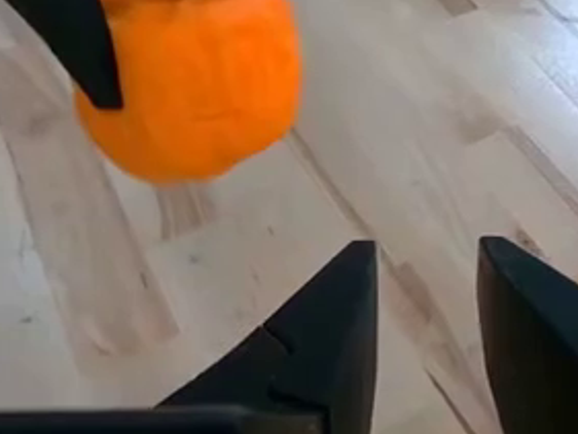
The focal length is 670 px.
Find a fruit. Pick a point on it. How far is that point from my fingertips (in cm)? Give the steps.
Where the fingertips would meet: at (442, 274), depth ≈ 10.9 cm
Fruit: at (200, 15), depth ≈ 18.3 cm
Forward = object depth − fingertip depth = 18.3 − 10.9 = 7.4 cm
Right of the fingertips ≈ -5.9 cm
Down from the fingertips ≈ -5.8 cm
Distance = √(forward² + right² + down²) = √(7.4² + (-5.9)² + (-5.8)²) = 11.1 cm
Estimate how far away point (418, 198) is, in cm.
35.6
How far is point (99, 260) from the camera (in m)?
0.313
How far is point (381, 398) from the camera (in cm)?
28.8
